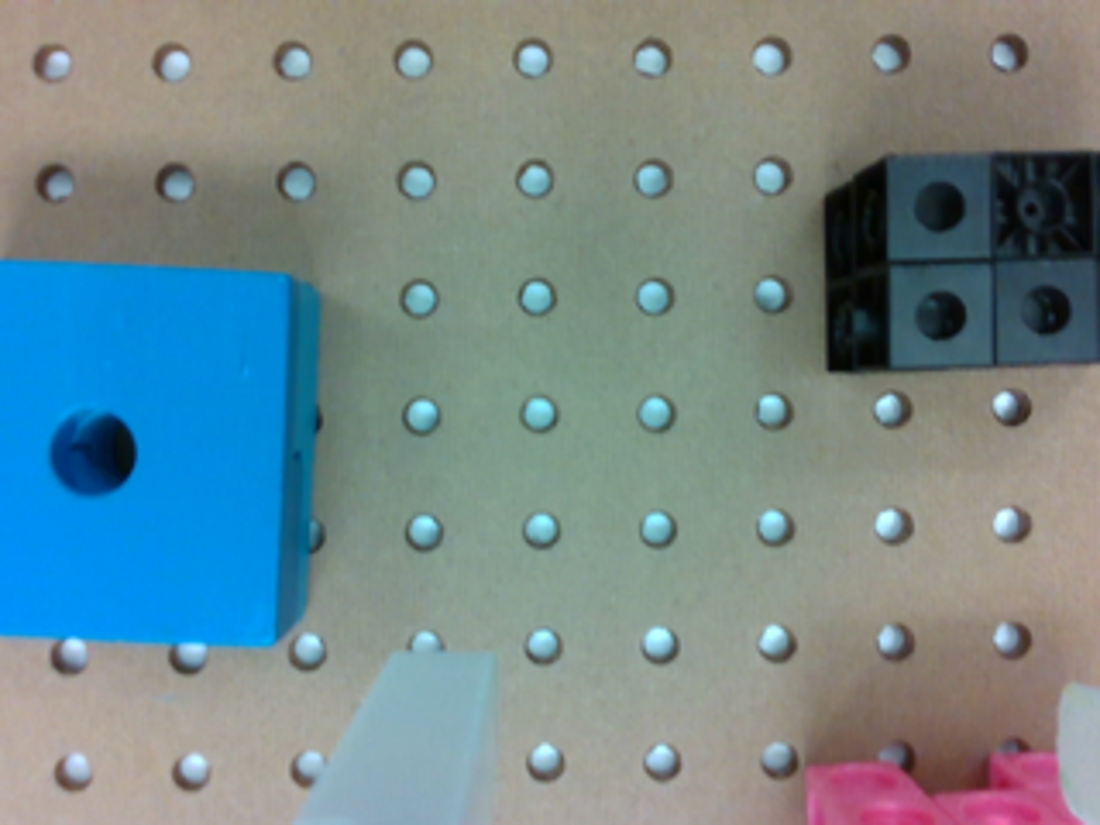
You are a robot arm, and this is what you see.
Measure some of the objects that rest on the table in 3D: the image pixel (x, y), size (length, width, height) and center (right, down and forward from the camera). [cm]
- black cube block: [840, 238]; [1.7, 0.3, 1.5]; [5.7, -3.5, 21.0] cm

